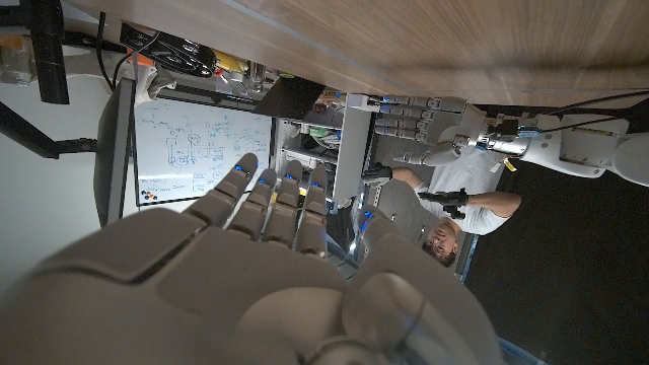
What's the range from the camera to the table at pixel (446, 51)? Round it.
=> Maybe 35 centimeters.
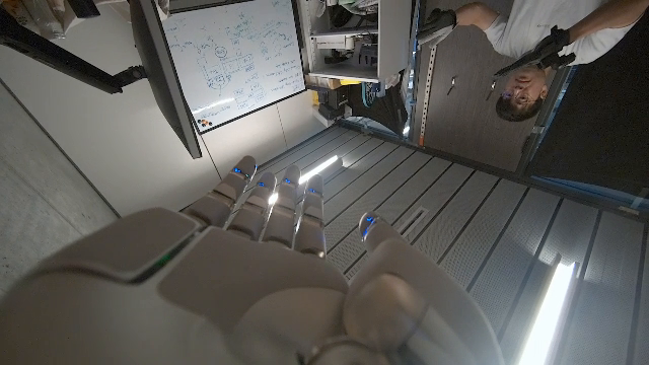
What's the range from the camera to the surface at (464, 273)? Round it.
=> Maybe 140 centimeters.
